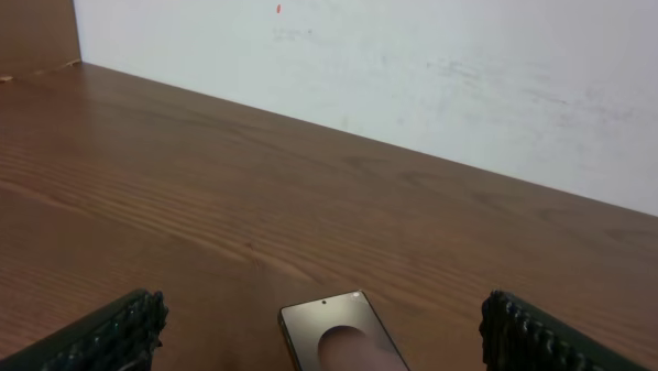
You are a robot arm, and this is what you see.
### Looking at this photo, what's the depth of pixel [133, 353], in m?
0.087m or so.

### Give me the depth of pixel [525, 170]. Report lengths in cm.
Looks like 60.3cm.

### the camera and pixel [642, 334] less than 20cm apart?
no

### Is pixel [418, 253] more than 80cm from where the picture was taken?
no

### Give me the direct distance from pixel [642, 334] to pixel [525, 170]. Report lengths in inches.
Roughly 11.9in.

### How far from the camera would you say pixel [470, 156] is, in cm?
About 60.7cm.

